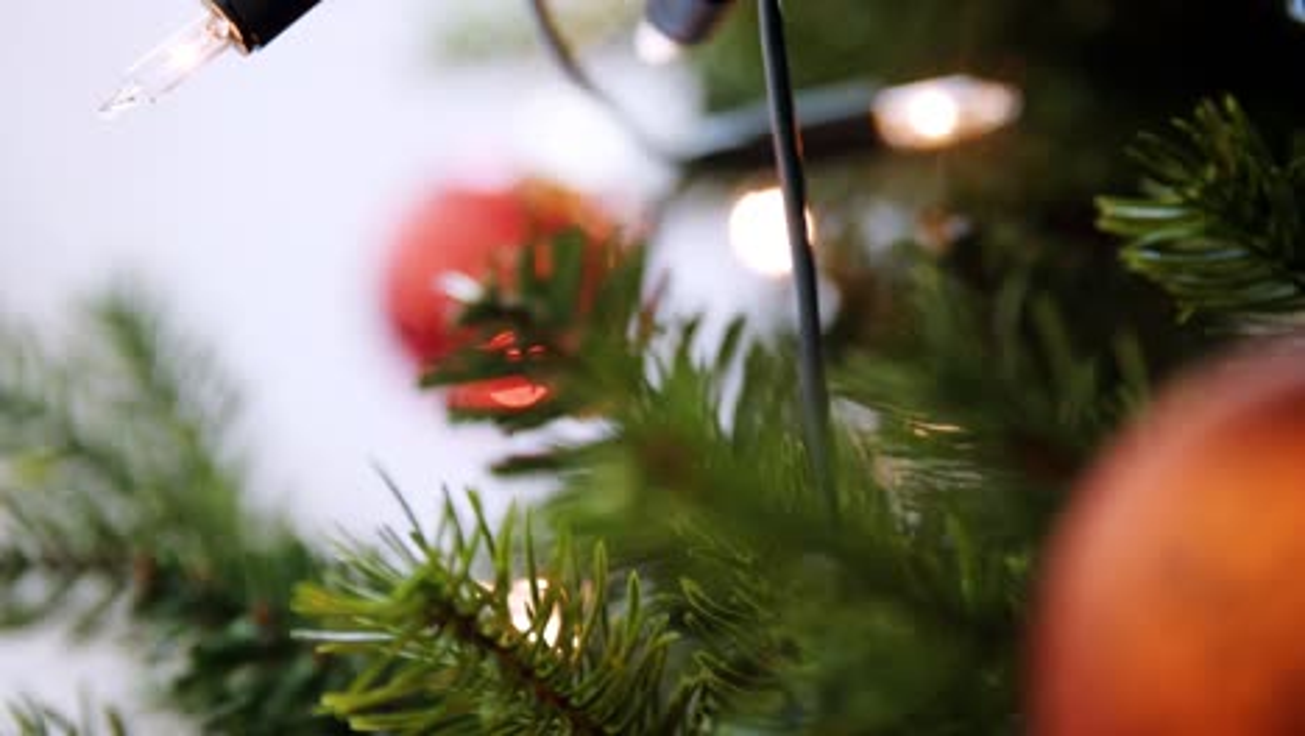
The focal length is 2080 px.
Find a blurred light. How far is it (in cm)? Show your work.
Position in the image: (943, 110)
Endpoints: (876, 118), (1021, 101)
Size in the image = √((1021 − 876)² + (118 − 101)²) = 146 px
Physical size ≈ 3.0 cm
Distance from the camera = focal length × physical size / size in the image = 2080 × 3.0 / 146 = 42.7 cm
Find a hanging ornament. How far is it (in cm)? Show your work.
Position in the image: (467, 266)
Endpoints: (425, 369), (528, 179)
Size in the image = √((528 − 425)² + (369 − 179)²) = 216 px
Physical size ≈ 5.0 cm
Distance from the camera = focal length × physical size / size in the image = 2080 × 5.0 / 216 = 48.1 cm
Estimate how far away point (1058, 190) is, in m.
0.415
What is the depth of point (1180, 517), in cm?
22.9
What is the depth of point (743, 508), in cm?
24.0
